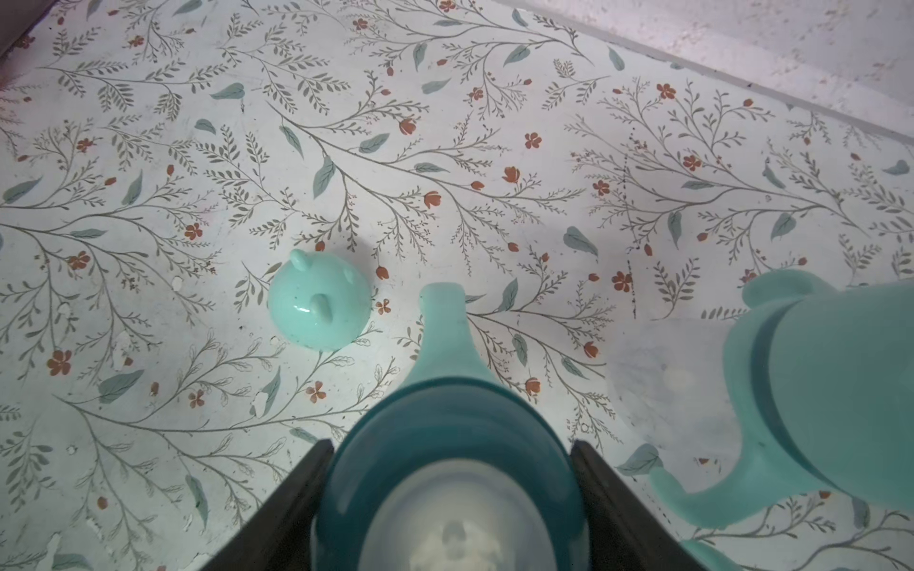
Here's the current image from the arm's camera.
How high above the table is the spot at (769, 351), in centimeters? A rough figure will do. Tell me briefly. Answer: Its height is 13 centimetres.
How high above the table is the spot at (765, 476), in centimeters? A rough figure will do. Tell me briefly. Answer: It's 12 centimetres up.
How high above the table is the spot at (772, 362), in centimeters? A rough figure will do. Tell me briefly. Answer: Its height is 13 centimetres.
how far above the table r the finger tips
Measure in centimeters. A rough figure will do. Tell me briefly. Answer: I'd estimate 15 centimetres.
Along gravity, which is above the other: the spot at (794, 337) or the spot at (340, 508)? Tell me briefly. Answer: The spot at (340, 508) is higher.
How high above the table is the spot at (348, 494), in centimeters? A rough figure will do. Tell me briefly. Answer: It's 17 centimetres up.
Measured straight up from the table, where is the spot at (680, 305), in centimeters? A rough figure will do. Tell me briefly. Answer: It's 0 centimetres up.
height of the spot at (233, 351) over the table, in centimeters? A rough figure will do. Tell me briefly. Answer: Its height is 0 centimetres.
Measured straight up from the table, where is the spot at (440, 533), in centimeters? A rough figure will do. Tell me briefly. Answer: Its height is 18 centimetres.
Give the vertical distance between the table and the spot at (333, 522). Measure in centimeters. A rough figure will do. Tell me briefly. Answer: It's 17 centimetres up.
